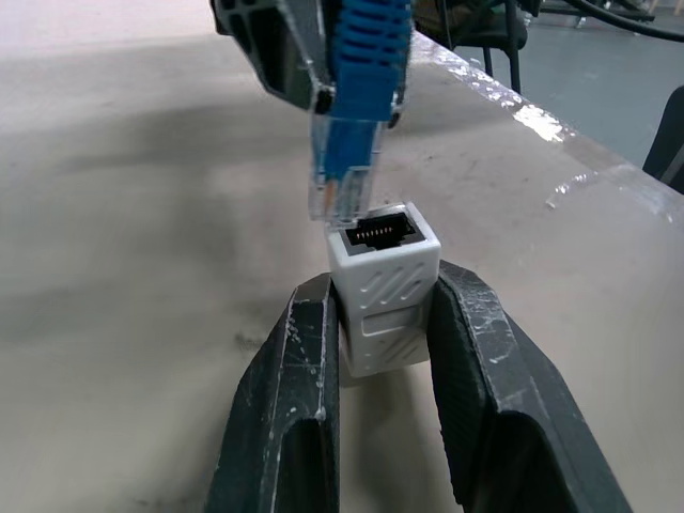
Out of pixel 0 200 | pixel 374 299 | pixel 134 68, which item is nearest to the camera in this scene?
pixel 374 299

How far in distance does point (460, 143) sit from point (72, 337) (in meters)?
0.16

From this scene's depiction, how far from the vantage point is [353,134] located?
72mm

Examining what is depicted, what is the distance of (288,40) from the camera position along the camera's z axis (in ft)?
0.24

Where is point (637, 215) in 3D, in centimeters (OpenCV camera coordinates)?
(10.4, -1.5, 14.8)

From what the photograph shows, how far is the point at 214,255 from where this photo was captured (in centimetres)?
12.1

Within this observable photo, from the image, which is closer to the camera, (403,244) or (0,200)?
(403,244)

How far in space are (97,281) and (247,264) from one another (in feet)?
0.13

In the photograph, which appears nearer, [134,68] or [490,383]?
[490,383]

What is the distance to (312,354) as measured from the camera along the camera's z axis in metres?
0.07

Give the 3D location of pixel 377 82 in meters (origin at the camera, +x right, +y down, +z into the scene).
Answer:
(0.006, -0.028, 0.067)

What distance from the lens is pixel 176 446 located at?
84mm

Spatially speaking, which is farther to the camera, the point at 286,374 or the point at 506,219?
the point at 506,219

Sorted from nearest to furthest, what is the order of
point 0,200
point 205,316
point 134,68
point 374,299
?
point 374,299 → point 205,316 → point 0,200 → point 134,68

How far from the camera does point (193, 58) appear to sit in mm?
237

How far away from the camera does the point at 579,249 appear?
132mm

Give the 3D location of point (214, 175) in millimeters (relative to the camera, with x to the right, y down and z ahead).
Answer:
(-45, -29, 150)

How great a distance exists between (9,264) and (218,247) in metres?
0.06

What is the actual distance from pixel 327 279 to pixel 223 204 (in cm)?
6.6

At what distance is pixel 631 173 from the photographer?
0.17 metres

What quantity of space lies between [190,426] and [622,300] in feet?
0.38

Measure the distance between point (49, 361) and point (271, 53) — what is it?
0.09 meters

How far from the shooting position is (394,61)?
0.216 feet
